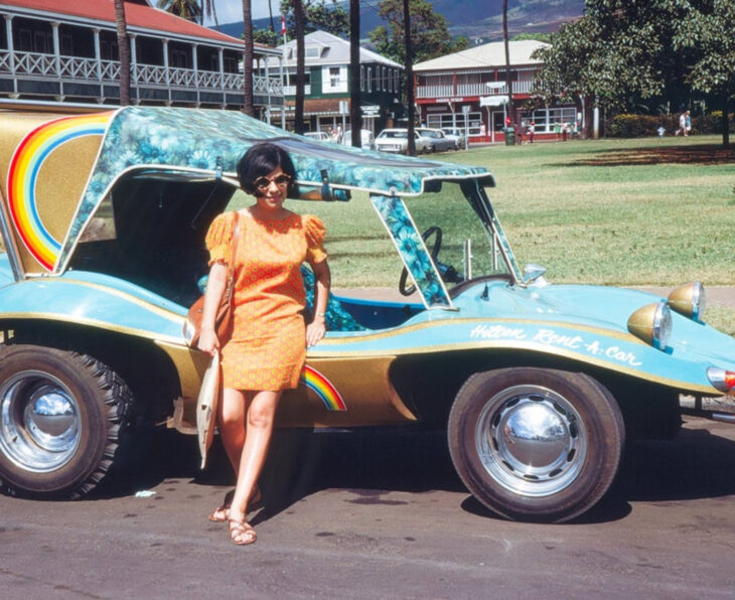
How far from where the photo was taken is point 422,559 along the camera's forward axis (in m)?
4.64

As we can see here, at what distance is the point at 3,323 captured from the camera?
18.6ft

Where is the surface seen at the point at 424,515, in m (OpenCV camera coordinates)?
(0.27, 1.01, 5.22)

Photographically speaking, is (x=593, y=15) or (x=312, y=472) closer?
(x=312, y=472)

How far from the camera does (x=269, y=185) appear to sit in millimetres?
5082

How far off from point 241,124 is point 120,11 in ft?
92.4

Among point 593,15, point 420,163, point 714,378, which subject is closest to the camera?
point 714,378

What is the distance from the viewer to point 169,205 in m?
6.54

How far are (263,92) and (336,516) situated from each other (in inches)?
2058

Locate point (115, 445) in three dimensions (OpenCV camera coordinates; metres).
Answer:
(-1.24, 0.72, 5.50)

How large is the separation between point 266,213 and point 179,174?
746 millimetres

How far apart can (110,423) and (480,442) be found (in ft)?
6.01

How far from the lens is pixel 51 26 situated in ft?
150

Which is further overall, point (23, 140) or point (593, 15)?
point (593, 15)

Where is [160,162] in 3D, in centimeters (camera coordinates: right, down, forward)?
(-104, -69, 564)

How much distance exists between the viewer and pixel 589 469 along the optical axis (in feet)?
16.0

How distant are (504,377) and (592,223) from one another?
555 inches

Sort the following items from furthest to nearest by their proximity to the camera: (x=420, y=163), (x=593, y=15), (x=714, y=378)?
(x=593, y=15) → (x=420, y=163) → (x=714, y=378)

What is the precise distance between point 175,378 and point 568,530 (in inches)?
85.5

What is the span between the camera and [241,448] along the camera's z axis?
5.21m

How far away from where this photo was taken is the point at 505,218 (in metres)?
20.4

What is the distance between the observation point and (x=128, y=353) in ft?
19.0

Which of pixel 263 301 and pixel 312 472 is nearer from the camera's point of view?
pixel 263 301
